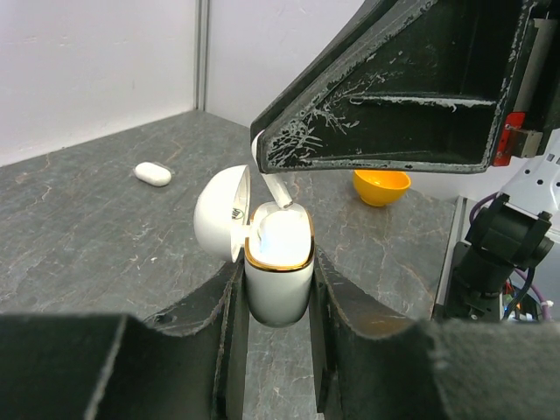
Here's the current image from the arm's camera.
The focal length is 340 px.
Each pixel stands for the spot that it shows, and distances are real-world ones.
(1) How far are the spot at pixel (249, 78) and the spot at pixel (73, 128) from each other? Reply in plain English.
Solution: Around 0.425 m.
(2) Depth of the spot at pixel (73, 128) from the viewer? Reply in plain English.
Solution: About 0.691 m from the camera.
(3) what is distance of the spot at pixel (525, 118) to the camera
Reply in plain English.
Solution: Estimated at 0.119 m.
(4) Who's farther from the camera here, the spot at pixel (500, 290) or the spot at pixel (249, 78)? Reply in plain English.
Solution: The spot at pixel (249, 78) is deeper.
(5) Depth to the spot at pixel (164, 21), please. Reply in plain English.
Solution: Close to 0.780 m.
(6) Is the spot at pixel (104, 101) less than 0.3 m out from the lens?
Solution: No.
